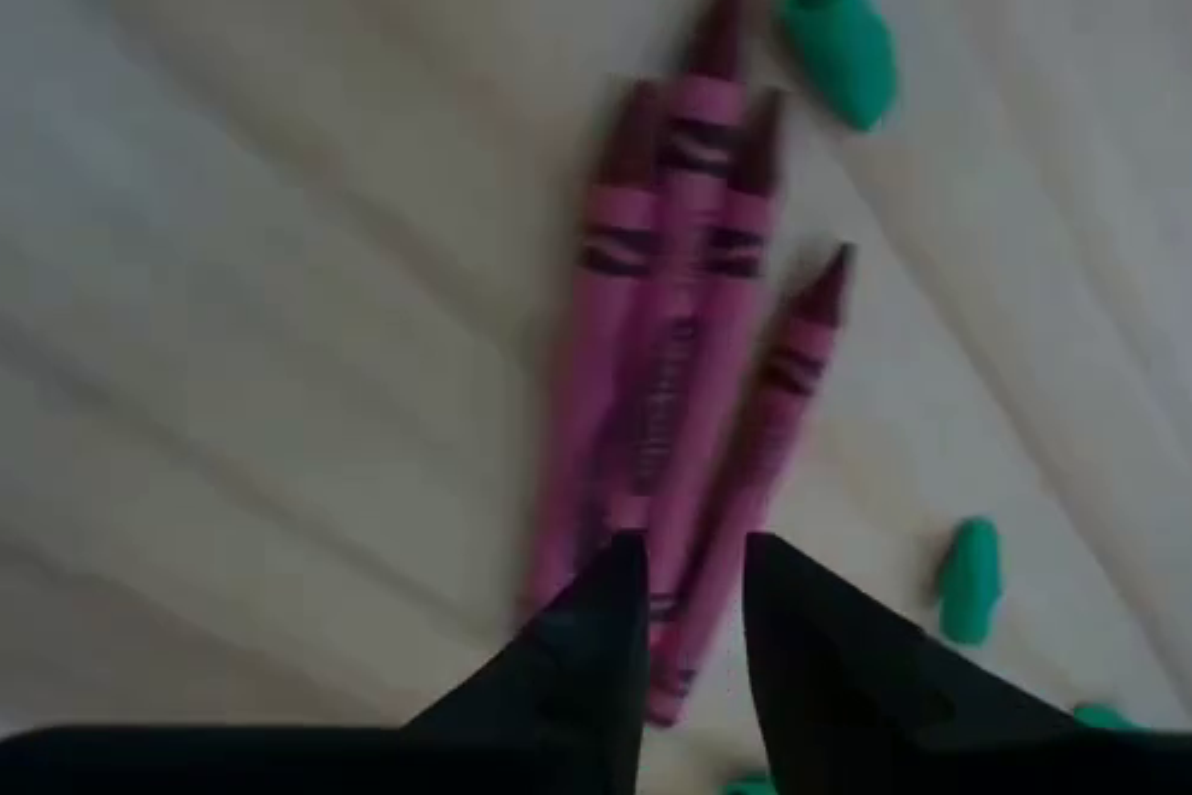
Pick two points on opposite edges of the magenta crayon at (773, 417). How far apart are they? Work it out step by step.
Physical size ~ 8.9 cm
Edge pixels: (654, 722), (838, 251)
Size in pixels = sqrt((838 - 654)**2 + (722 - 251)**2) = 506 px
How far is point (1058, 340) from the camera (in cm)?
14.9
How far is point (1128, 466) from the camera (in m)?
0.17
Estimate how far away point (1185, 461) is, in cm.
17.5
